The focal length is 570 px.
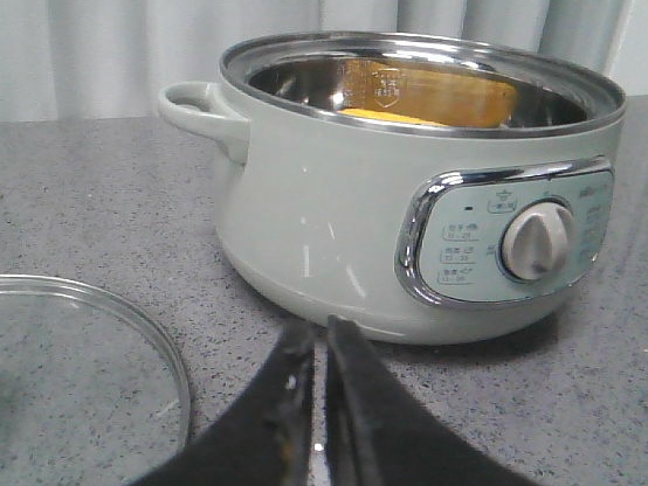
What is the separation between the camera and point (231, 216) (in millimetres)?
338

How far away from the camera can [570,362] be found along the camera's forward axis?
0.349 metres

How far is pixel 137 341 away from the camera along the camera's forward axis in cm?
33.3

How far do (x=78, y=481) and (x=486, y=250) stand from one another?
20.9 cm

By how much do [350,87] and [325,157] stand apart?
0.192m

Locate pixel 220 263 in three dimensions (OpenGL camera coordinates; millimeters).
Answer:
(-74, -15, -413)

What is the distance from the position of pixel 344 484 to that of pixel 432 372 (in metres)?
0.261

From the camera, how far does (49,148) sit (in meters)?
0.567

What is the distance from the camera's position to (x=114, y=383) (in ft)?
0.993

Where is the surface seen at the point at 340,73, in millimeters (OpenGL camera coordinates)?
(13, 132, -443)

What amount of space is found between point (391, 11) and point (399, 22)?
48 mm

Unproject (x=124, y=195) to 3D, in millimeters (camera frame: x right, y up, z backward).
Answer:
(-171, 41, -494)

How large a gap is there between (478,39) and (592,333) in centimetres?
51.9

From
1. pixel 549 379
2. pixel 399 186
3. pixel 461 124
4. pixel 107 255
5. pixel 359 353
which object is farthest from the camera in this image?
pixel 461 124

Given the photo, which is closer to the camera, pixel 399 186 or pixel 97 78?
pixel 399 186

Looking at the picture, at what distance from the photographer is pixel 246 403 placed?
0.263ft

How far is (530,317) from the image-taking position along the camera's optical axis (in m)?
0.321

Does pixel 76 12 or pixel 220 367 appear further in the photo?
pixel 76 12

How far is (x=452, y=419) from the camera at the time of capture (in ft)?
0.985

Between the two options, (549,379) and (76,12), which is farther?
(76,12)

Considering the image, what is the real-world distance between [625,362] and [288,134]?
247 millimetres

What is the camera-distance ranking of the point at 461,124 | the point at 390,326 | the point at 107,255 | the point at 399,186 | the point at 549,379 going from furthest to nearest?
the point at 461,124 → the point at 107,255 → the point at 549,379 → the point at 390,326 → the point at 399,186

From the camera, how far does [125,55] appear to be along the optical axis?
2.056 feet
